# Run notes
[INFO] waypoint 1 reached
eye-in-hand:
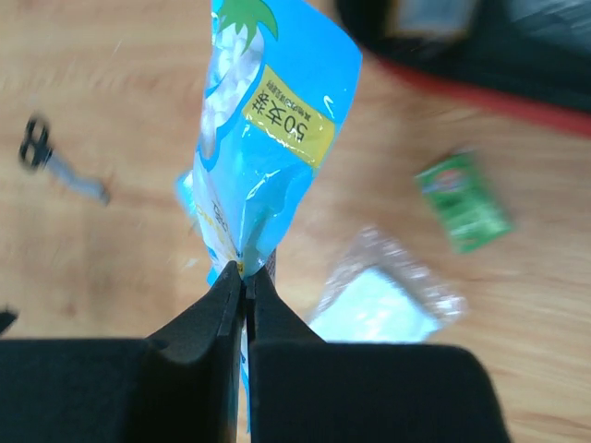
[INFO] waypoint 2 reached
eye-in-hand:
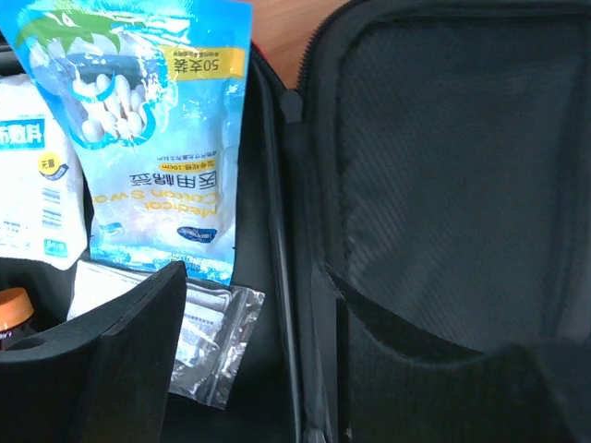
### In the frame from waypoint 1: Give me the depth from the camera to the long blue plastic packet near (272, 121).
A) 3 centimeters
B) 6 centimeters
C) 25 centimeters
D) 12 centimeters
D) 12 centimeters

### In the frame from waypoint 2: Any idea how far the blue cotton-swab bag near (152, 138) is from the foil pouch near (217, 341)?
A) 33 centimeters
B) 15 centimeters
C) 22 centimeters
B) 15 centimeters

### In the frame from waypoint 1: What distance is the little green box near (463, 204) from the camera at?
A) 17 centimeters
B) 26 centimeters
B) 26 centimeters

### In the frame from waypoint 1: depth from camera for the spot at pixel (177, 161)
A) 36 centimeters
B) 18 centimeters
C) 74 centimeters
A) 36 centimeters

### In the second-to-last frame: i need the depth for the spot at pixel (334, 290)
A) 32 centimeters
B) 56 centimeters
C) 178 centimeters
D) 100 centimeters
A) 32 centimeters

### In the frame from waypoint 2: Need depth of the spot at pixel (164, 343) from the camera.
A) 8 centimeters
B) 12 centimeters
B) 12 centimeters

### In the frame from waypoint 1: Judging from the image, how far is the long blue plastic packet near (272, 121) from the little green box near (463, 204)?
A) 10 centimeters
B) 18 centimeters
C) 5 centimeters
B) 18 centimeters

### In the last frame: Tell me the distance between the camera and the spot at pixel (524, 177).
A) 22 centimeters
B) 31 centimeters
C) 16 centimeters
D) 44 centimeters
A) 22 centimeters

